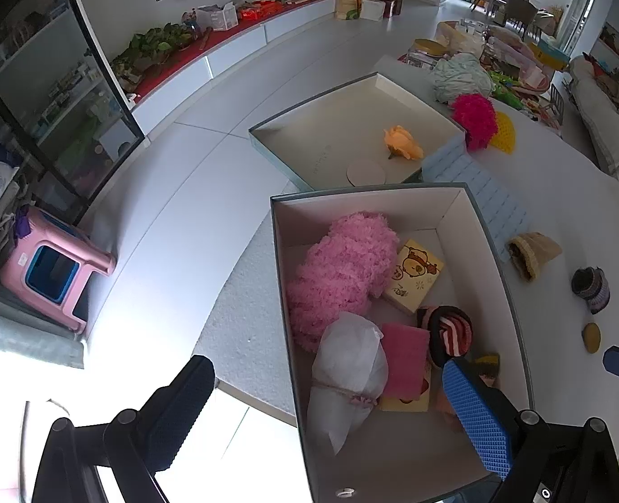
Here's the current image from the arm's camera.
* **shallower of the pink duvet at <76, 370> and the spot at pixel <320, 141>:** No pink duvet in view.
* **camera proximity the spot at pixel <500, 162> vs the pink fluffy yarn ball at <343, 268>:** pink fluffy yarn ball at <343, 268>
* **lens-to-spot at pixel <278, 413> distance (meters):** 0.250
